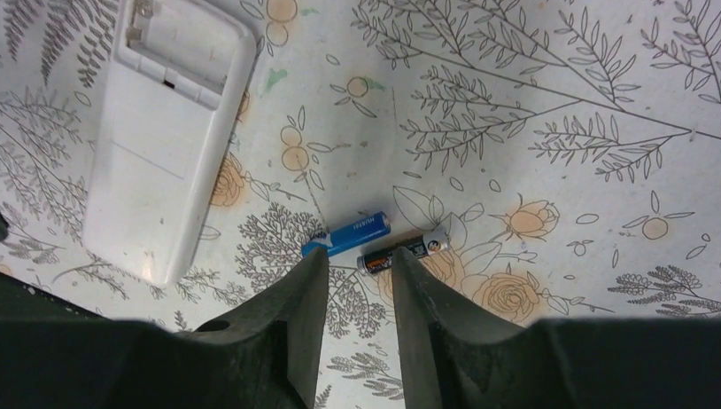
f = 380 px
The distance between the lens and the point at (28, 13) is 17.4 centimetres.
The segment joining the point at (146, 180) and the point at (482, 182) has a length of 14.6 centimetres.
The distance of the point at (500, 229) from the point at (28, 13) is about 23.3 centimetres.
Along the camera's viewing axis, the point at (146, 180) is 17.0 centimetres out.
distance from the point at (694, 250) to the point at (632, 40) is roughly 8.7 centimetres
